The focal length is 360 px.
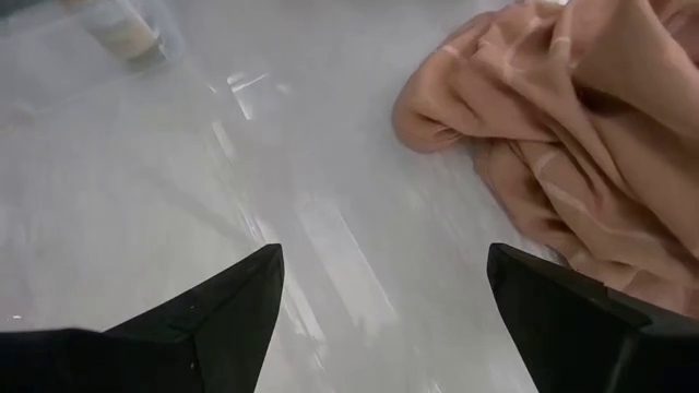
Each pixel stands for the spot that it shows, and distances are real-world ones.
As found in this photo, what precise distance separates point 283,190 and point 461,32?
0.216 metres

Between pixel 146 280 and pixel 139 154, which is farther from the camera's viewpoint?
pixel 139 154

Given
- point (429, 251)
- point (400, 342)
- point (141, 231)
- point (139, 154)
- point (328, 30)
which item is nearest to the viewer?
point (400, 342)

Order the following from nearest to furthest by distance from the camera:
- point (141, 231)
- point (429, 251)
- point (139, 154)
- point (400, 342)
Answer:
1. point (400, 342)
2. point (429, 251)
3. point (141, 231)
4. point (139, 154)

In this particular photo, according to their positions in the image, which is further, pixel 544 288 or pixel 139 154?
pixel 139 154

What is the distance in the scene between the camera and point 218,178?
31.8 cm

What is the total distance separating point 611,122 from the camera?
0.735 ft

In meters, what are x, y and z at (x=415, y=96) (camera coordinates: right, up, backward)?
(0.047, 0.082, -0.288)

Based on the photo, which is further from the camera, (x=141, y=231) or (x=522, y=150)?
(x=141, y=231)

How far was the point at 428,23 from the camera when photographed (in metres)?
0.365

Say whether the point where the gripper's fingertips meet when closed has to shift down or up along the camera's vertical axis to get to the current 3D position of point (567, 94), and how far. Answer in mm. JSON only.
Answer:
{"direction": "up", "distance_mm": 87}

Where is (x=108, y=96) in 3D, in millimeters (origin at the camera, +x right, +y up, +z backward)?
(-258, 105, -365)

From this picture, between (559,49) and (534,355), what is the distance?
25.3 cm

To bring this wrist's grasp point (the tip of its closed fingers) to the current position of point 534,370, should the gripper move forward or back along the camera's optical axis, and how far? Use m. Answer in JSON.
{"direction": "back", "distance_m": 0.025}

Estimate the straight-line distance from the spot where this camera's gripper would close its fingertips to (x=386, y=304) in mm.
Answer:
168

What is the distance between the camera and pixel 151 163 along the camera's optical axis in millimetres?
330

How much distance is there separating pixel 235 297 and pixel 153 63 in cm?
38.6

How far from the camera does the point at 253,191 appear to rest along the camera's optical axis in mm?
310

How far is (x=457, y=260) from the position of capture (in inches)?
10.75

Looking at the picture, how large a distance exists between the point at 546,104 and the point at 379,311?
0.186 meters

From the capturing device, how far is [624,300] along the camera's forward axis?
0.070 m

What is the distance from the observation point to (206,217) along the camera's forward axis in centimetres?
30.5

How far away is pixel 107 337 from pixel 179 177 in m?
0.312

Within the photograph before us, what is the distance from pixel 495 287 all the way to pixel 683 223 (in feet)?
0.540

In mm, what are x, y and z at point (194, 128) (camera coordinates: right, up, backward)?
(-157, 67, -341)

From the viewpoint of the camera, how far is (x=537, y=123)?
0.847 ft

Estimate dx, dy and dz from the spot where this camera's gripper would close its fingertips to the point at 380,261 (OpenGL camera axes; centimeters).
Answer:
(0.8, -3.1, -16.9)
